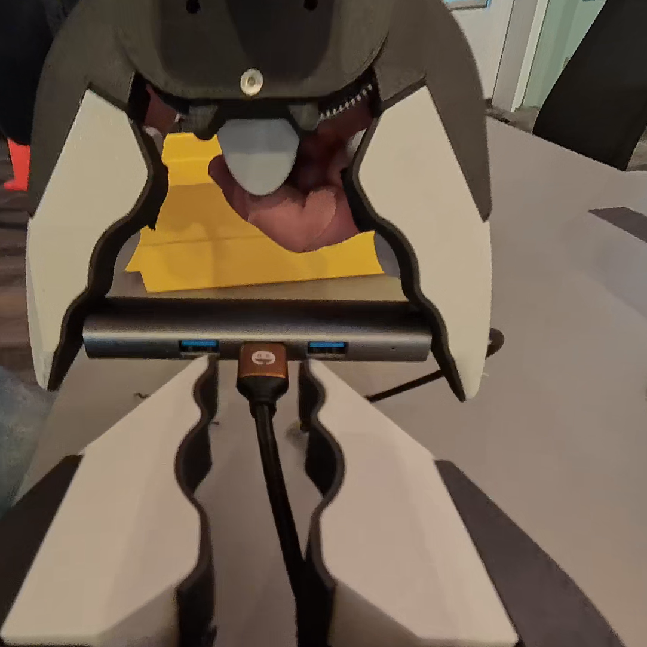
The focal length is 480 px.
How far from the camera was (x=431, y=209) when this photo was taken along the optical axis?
15.3cm

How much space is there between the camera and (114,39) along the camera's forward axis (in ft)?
0.468

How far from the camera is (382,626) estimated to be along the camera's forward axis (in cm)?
6.0

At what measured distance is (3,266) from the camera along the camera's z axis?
7.374 ft

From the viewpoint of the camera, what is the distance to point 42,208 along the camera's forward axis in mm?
144

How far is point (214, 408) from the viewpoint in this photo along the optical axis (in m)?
0.119

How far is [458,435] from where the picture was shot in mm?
308

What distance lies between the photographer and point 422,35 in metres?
0.149

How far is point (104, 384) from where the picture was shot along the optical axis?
0.340m
